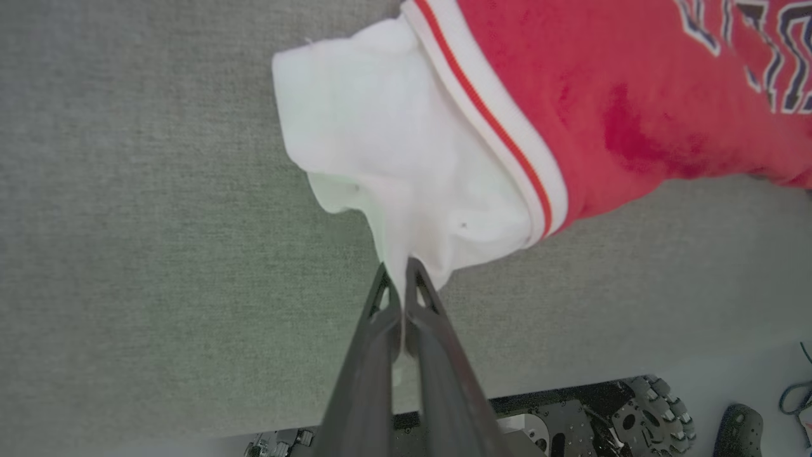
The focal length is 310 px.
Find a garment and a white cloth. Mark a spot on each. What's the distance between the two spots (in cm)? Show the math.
Garment: pixel (607, 97), depth ≈ 11.3 cm
White cloth: pixel (359, 129), depth ≈ 10.2 cm
Offset across the image ≈ 9.1 cm
Depth offset = 11.3 − 10.2 = 1.1 cm
Straight-line distance = √(offset across the image² + depth offset²) = √(9.1² + 1.1²) = 9.2 cm
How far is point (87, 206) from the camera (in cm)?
10.2
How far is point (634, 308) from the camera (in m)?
0.16
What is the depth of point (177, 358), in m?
0.12
